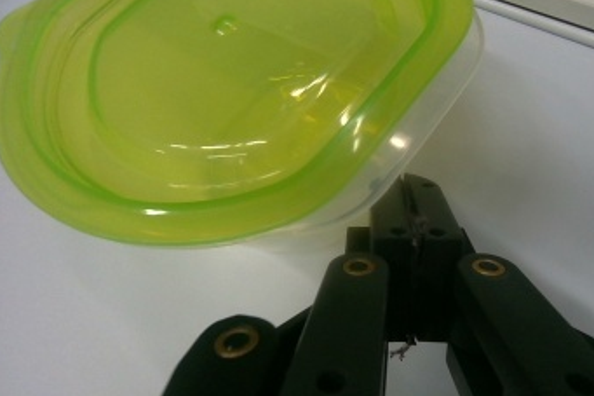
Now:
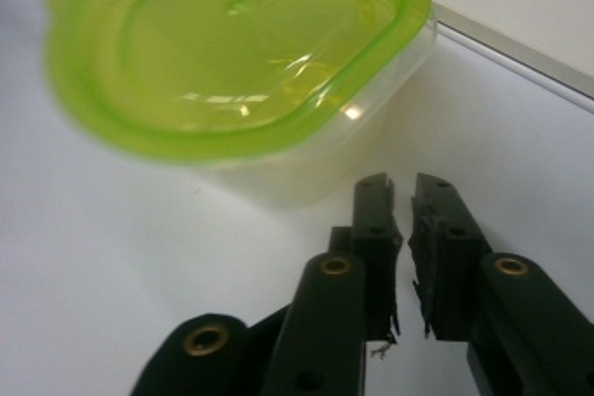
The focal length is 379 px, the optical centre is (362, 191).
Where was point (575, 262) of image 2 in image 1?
[423, 119]
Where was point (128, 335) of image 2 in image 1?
[38, 234]
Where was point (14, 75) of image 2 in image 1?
out of view
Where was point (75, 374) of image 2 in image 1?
out of view
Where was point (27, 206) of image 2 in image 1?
out of view
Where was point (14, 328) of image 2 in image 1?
out of view
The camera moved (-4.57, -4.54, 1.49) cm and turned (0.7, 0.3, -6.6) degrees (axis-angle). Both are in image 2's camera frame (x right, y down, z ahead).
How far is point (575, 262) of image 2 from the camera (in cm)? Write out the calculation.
Same point in image 1: (423, 119)
Lens distortion: small
Corrected for the turn = (423, 119) rotated by (-0.7, -0.3, 6.6) degrees = (428, 131)
Disparity in x = 428 - 575 = -147 px
Pixels from centre = 428 - 362 = 66 px
Depth = (focal length × move right - pixels from centre × move ahead) / disparity = (379 × (-4.57) - 66 × 1.49) / (-147) = (-1732.03 - 98.34) / (-147) = -1830.37 / (-147) = 12.5 cm
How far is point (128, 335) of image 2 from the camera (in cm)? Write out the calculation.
Same point in image 1: (38, 234)
Lens distortion: small
Corrected for the turn = (38, 234) rotated by (-0.7, -0.3, 6.6) degrees = (31, 201)
Disparity in y = 201 - 335 = -134 px
Pixels from centre = 201 - 191 = 10 px
Depth = (focal length × move down - pixels from centre × move ahead) / disparity = (379 × (-4.54) - 10 × 1.49) / (-134) = (-1720.66 - 14.9) / (-134) = -1735.56 / (-134) = 13.0 cm
